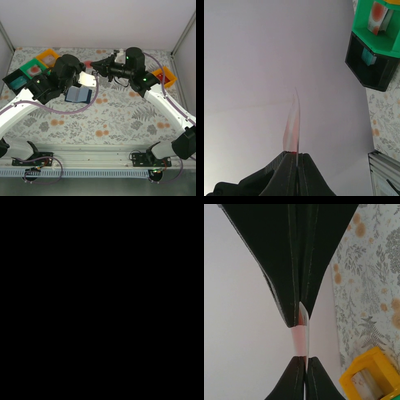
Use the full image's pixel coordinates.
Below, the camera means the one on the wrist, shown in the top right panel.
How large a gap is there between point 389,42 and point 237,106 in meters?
0.544

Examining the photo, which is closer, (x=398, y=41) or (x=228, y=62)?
(x=398, y=41)

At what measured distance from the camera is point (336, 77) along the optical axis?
72.0cm

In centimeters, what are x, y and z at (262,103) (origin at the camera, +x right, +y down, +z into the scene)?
(-15.0, 2.3, 66.7)

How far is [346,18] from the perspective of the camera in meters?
0.723

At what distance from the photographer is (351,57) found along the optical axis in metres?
0.637

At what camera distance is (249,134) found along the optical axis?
660 mm

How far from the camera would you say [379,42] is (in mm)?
500

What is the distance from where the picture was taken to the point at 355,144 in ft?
2.433

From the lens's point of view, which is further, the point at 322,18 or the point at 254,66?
the point at 322,18

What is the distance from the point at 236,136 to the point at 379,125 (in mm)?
532

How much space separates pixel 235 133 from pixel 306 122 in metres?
0.276

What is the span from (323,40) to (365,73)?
225 mm

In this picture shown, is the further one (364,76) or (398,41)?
(364,76)

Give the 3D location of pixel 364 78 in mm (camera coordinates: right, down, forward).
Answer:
(206, -65, 581)

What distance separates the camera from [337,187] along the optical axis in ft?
2.388

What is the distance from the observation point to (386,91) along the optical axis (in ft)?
1.895

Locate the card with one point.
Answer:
[293, 122]
